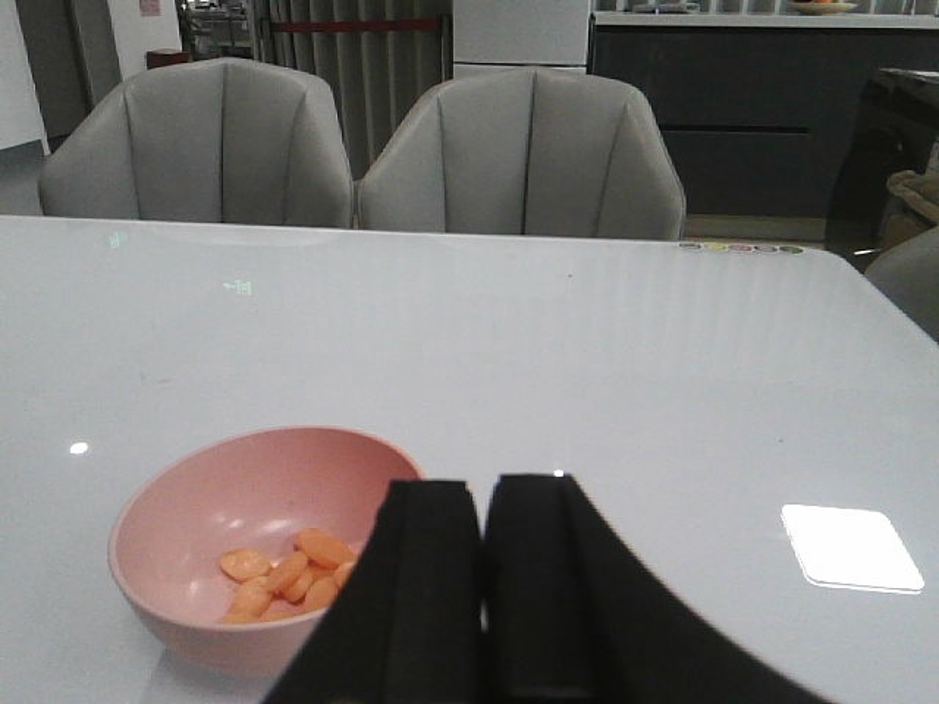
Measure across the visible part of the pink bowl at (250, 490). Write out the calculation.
Physical size ~ 12.6 cm
Opposite edges: (165, 644), (318, 427)
Apparent size = sqrt((318 - 165)**2 + (644 - 427)**2) = 266 px
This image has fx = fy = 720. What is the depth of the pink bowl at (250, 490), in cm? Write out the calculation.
Depth = focal length * physical size / apparent size = 720 * 12.6 / 266 = 34.1 cm
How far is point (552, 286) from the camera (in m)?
0.724
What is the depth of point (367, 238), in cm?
86.5
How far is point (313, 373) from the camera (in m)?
0.558
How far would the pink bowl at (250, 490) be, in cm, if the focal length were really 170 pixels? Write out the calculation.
Depth = focal length * physical size / apparent size = 170 * 12.6 / 266 = 8.1 cm
